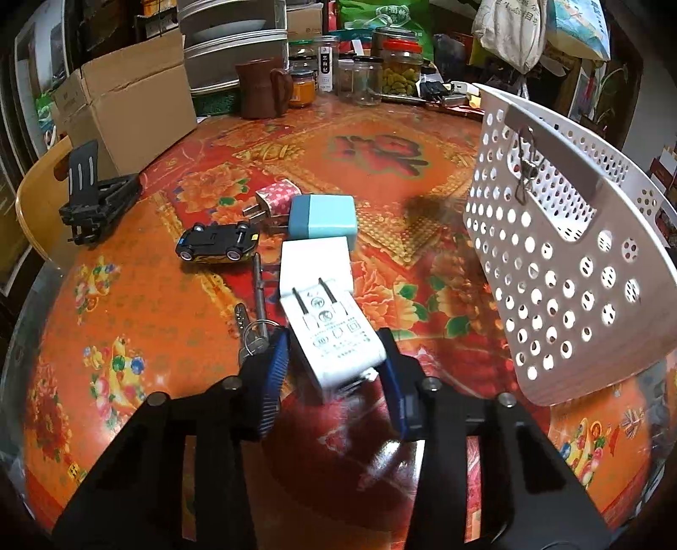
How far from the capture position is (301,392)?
132 mm

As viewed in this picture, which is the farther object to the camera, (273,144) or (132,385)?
(273,144)

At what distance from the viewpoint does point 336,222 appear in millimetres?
171

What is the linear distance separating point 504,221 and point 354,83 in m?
0.454

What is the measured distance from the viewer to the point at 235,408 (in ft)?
0.229

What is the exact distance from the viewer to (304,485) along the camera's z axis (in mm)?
98

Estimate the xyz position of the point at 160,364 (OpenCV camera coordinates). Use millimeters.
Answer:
(-112, 64, 137)

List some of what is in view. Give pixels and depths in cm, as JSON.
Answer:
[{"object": "counter", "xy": [148, 305], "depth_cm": 16.5}]

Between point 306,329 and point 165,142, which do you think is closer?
point 306,329

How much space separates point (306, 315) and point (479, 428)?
0.262 feet

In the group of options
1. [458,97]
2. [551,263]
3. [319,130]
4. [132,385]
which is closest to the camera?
[551,263]

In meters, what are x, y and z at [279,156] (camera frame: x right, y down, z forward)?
(-0.064, -0.138, 0.303)

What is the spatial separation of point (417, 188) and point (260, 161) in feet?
0.613

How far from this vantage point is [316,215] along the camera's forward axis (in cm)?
17.4

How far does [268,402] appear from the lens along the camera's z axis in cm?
7.7

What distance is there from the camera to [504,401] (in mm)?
62

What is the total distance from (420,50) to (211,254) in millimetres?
599

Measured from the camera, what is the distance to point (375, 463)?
105 mm
